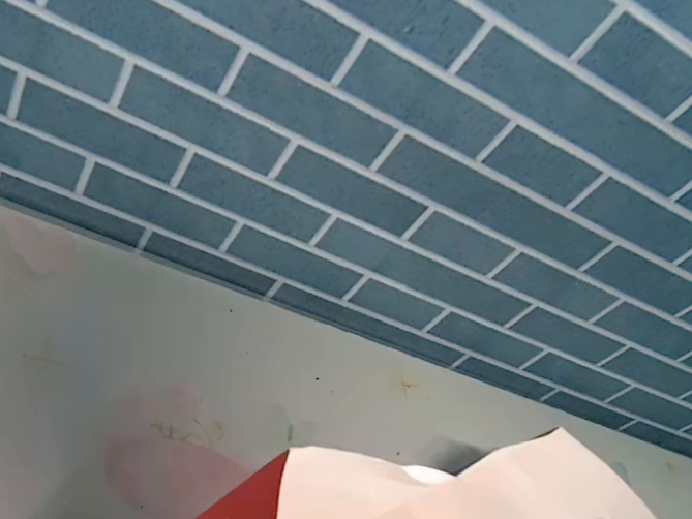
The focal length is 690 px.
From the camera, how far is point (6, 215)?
513 mm

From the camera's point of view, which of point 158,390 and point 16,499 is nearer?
point 16,499

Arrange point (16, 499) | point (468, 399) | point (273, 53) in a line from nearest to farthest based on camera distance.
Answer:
point (16, 499), point (273, 53), point (468, 399)

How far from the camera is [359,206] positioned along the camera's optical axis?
22.94 inches

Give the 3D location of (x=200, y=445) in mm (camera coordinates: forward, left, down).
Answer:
(497, 110, 130)

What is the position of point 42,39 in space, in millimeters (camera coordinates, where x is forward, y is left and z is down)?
(457, 199, -130)

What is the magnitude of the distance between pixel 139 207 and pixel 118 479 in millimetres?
209

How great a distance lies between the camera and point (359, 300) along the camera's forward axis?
0.657 meters

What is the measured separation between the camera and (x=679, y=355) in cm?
77.1

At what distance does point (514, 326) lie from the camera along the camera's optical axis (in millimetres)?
709

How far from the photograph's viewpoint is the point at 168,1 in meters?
0.456

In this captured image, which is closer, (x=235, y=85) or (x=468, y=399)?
(x=235, y=85)

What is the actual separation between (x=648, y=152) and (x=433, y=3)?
0.678ft

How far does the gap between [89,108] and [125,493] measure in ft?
0.827

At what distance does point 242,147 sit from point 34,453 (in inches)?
9.99

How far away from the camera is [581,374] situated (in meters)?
0.775

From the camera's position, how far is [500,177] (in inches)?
22.94

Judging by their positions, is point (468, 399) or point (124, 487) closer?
point (124, 487)

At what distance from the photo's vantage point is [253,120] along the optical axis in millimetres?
519

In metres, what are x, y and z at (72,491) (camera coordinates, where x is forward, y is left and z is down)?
(0.411, 0.177, 0.139)

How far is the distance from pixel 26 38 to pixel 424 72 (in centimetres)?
26.2

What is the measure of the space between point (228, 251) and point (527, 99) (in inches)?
9.59

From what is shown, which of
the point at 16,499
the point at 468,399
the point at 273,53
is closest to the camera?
the point at 16,499
